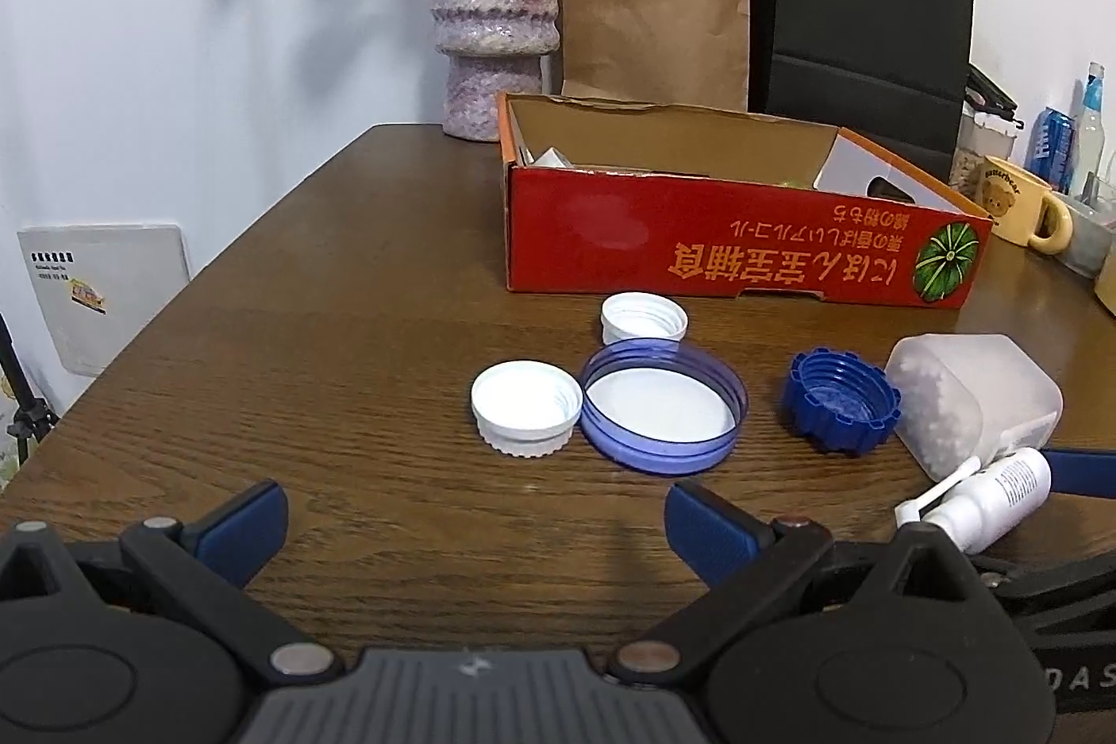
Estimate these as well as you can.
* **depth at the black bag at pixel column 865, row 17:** 44.9 cm
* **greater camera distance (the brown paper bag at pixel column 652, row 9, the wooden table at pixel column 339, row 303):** the brown paper bag
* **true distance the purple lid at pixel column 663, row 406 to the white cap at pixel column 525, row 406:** 6.1 cm
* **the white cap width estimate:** 4.0 cm
